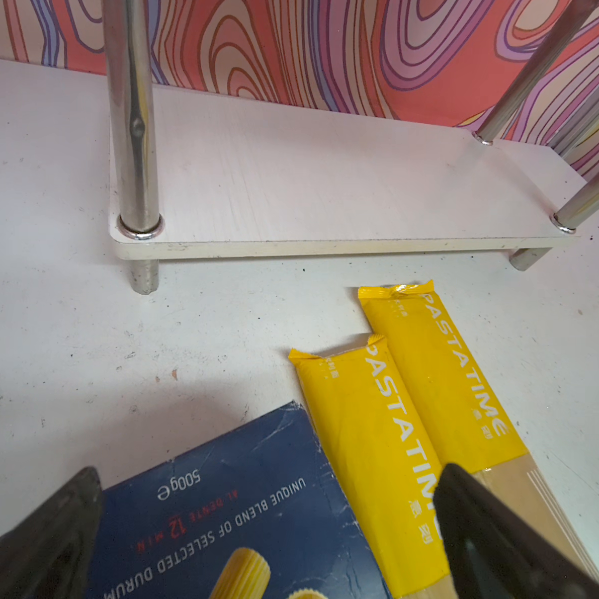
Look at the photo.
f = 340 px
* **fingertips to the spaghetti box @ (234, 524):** 0.069 m
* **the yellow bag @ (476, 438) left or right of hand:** right
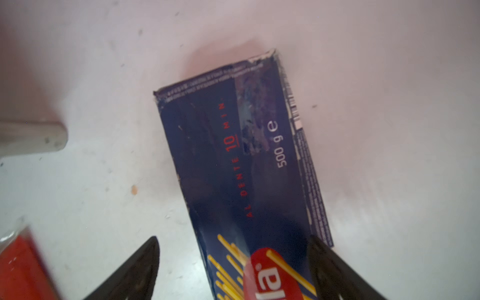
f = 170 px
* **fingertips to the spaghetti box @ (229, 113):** 0.069 m
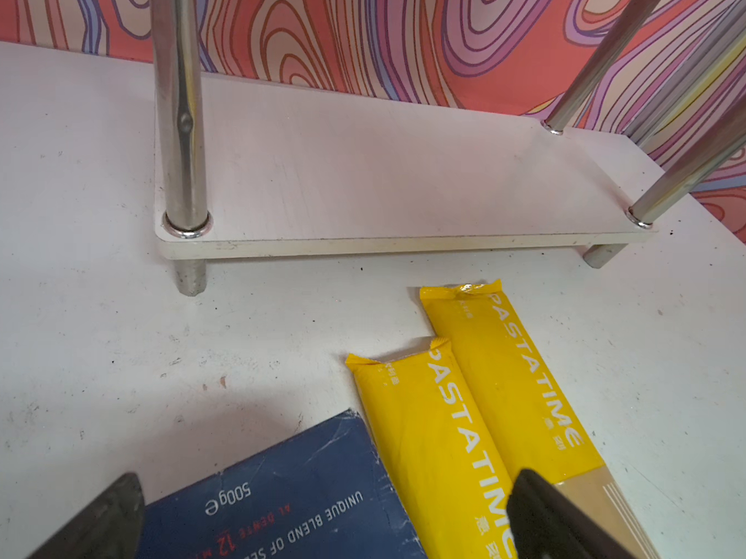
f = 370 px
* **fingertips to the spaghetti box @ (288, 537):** 0.075 m
